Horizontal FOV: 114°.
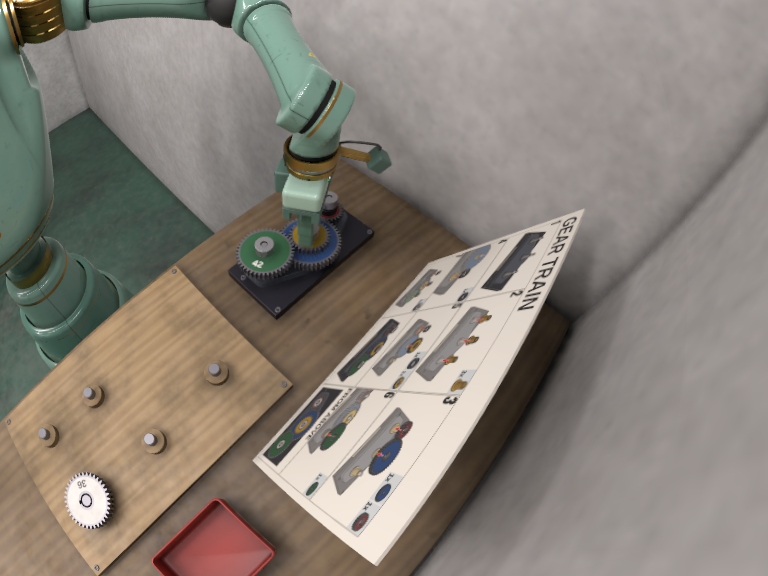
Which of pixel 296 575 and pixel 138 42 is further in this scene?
pixel 138 42

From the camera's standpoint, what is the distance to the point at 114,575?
0.32 meters

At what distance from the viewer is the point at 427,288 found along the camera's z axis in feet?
1.82

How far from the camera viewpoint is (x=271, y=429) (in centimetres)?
47.4

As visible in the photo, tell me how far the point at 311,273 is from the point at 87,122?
8.726 feet

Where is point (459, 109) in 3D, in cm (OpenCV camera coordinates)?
(11.6, -27.3, 54.1)

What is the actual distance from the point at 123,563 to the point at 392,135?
796 mm

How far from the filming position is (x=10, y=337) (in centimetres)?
117.1

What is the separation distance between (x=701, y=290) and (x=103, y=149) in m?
2.71

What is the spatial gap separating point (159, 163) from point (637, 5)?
1.96 metres

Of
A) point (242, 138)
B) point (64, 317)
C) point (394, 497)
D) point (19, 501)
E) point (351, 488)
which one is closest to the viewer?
point (394, 497)

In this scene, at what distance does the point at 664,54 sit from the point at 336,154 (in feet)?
1.35

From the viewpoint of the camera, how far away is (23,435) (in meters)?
0.36

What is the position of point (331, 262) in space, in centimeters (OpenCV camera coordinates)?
(-7.9, -3.9, 58.1)

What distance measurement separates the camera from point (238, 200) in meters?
1.26

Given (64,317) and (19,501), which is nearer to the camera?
(19,501)

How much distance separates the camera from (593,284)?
57.8 cm

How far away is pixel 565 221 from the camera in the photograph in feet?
1.38

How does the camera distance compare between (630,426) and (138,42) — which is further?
(138,42)

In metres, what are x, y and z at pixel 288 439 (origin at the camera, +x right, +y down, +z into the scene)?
(-0.114, 0.182, 0.430)

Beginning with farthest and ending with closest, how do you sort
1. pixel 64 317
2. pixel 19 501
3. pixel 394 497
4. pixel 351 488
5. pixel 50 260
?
pixel 64 317 > pixel 50 260 > pixel 19 501 > pixel 351 488 > pixel 394 497

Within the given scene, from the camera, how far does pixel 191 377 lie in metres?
0.48

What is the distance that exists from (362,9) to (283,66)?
26.1cm
